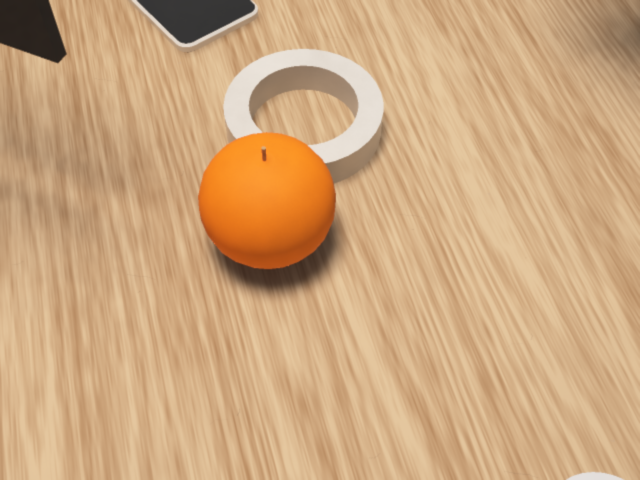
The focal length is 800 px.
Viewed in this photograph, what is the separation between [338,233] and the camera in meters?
0.52

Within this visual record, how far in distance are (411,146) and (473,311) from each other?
0.14 meters

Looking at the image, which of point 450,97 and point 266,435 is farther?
point 450,97

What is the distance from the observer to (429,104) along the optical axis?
585 millimetres

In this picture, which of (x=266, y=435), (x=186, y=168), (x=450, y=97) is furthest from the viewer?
(x=450, y=97)

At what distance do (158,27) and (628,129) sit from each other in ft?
1.19

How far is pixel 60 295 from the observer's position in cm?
49.1

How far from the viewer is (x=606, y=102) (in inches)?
23.16

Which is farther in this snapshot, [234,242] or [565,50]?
[565,50]

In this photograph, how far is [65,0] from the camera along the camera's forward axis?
2.125 feet

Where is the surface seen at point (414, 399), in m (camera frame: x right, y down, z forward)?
(0.054, 0.091, 0.454)

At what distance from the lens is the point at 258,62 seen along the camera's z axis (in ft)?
1.88

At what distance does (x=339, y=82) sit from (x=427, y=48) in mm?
91

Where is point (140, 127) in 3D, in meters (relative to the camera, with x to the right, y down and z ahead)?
(-0.128, -0.080, 0.570)

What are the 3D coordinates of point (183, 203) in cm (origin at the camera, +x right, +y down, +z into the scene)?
(-9.1, -2.4, 53.2)

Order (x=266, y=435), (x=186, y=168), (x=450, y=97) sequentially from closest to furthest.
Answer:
(x=266, y=435) < (x=186, y=168) < (x=450, y=97)

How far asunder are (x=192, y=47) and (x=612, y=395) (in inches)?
15.24

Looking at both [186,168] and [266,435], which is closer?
[266,435]

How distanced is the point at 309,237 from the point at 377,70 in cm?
19.8

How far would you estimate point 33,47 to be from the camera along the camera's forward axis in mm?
417

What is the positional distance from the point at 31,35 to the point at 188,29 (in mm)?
220

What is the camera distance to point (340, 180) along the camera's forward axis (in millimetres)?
543

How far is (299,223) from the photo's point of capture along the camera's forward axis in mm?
452
